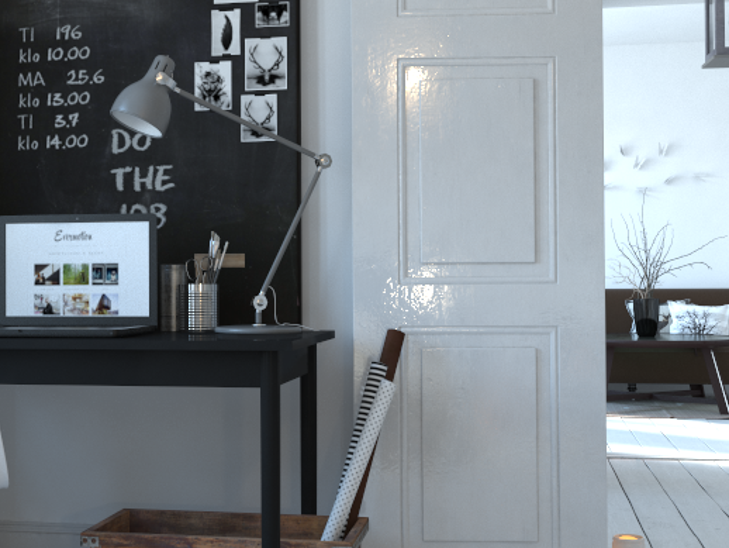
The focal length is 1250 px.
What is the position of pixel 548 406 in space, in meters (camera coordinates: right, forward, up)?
(0.48, 3.38, -0.35)

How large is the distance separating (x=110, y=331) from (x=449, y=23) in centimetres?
125

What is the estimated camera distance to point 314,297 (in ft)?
11.7

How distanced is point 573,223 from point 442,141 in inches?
16.1

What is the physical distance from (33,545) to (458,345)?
4.59ft

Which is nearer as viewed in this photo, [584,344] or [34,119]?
[584,344]

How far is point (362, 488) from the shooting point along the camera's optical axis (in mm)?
3216

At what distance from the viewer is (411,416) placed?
133 inches

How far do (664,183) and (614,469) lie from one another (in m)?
4.69

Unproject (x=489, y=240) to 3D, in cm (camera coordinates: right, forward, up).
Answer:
(33, 337, 9)

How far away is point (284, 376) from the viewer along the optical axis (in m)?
2.96

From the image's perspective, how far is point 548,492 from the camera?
11.1ft

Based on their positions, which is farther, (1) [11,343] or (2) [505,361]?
(2) [505,361]

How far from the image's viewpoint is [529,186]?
3.38 metres

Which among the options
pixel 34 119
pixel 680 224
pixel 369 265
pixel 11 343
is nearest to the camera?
pixel 11 343

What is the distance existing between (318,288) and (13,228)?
87 cm

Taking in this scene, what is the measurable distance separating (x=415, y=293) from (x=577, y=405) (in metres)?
0.52

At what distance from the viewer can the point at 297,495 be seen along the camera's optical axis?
11.7 ft

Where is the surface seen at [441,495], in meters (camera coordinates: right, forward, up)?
(0.20, 3.36, -0.59)

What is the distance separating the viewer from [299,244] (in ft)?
11.5

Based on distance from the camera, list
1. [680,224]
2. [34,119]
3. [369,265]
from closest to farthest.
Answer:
1. [369,265]
2. [34,119]
3. [680,224]

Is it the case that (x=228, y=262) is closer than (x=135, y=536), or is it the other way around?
(x=135, y=536)

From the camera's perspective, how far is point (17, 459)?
3.66 metres
